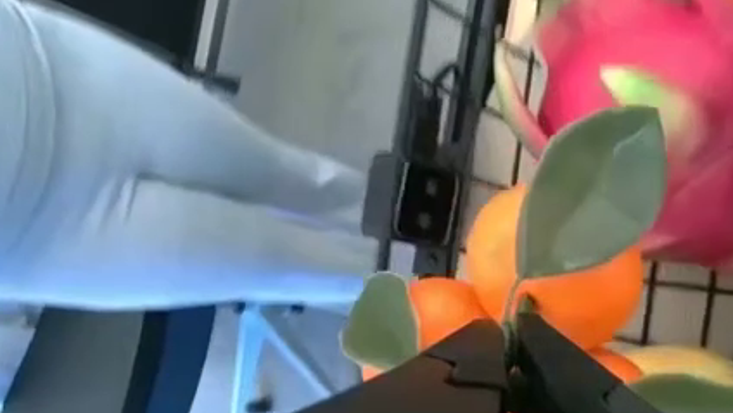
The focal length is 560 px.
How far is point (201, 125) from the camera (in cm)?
74.8
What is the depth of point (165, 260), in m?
0.723
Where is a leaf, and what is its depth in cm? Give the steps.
Pixel: (597, 185)
Endpoints: (591, 116), (591, 266)
Size in pixels = 266 - 116 = 150 px
Physical size ≈ 2.9 cm
Depth = focal length * physical size / size in pixels = 560 * 2.9 / 150 = 10.8 cm
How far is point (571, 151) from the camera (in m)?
0.107
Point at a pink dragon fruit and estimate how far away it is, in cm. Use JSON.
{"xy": [662, 52], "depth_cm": 17.2}
